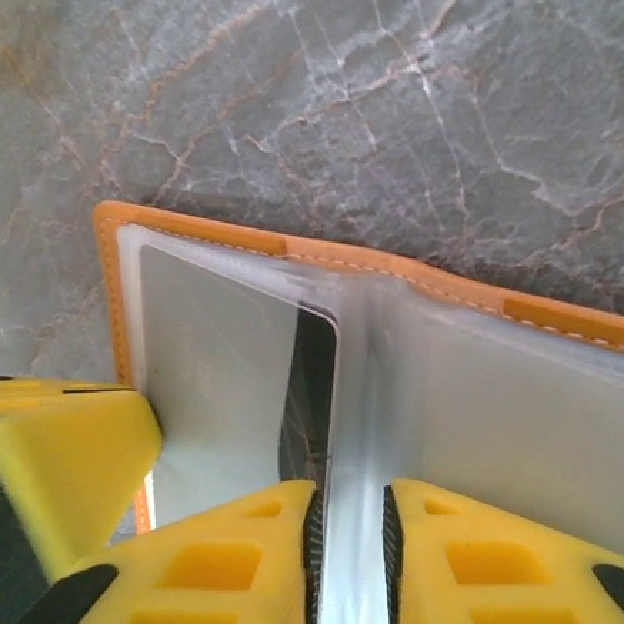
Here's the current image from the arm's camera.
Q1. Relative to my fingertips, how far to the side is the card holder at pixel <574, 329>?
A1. 0.029m to the right

